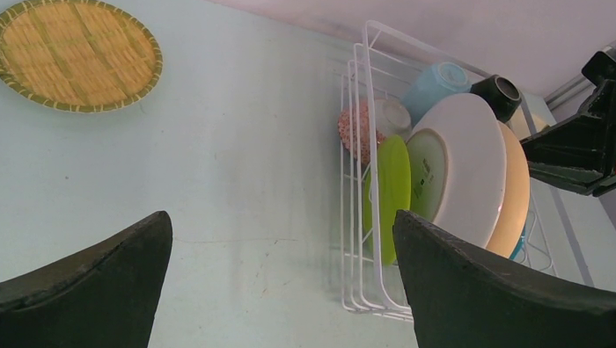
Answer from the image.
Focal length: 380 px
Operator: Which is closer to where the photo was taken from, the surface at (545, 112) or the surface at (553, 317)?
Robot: The surface at (553, 317) is nearer the lens.
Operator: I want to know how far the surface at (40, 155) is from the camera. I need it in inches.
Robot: Approximately 14.3 inches.
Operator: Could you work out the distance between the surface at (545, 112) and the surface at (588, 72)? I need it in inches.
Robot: It's about 22.1 inches.
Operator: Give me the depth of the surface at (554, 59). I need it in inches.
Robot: The surface at (554, 59) sits about 32.5 inches away.
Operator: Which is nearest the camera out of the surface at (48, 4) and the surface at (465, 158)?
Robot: The surface at (465, 158), by the look of it.
